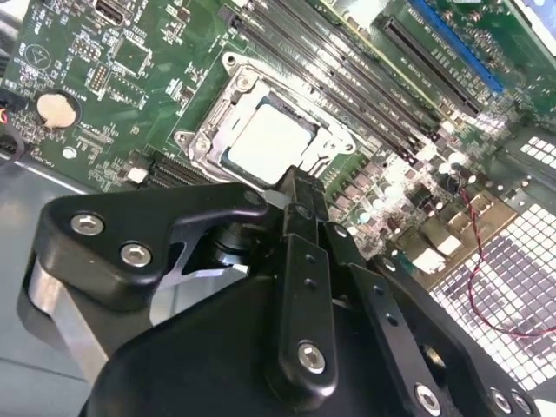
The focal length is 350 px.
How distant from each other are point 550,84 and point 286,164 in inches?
5.73

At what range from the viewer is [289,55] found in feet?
0.652

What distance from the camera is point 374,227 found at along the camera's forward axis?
0.276 metres

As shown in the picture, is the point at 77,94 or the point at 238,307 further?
the point at 77,94

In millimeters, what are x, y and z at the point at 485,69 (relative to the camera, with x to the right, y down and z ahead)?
(127, -83, 207)

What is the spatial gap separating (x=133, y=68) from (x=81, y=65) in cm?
2.8

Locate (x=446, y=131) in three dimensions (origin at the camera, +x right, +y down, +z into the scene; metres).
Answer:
(0.109, -0.048, 0.220)

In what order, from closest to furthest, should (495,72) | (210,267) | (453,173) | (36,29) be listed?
(210,267) → (36,29) → (495,72) → (453,173)

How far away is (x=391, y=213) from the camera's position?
0.270m

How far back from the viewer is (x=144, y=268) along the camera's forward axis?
0.070 meters

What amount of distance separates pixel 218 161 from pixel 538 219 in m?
0.215

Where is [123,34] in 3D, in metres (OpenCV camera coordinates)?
(-0.083, -0.093, 0.185)

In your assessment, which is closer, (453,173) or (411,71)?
(411,71)

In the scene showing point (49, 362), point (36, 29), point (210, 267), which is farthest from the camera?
point (36, 29)

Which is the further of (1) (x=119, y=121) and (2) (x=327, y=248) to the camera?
(1) (x=119, y=121)

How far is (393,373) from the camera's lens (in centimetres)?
6.9

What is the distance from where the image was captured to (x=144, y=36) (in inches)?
7.35

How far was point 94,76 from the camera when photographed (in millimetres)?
194

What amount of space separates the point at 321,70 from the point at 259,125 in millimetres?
50

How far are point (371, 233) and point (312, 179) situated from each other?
13.5 cm

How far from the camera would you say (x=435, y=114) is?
0.229 meters

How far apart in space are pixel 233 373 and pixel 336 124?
19.0 centimetres

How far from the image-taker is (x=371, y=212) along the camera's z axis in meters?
0.267
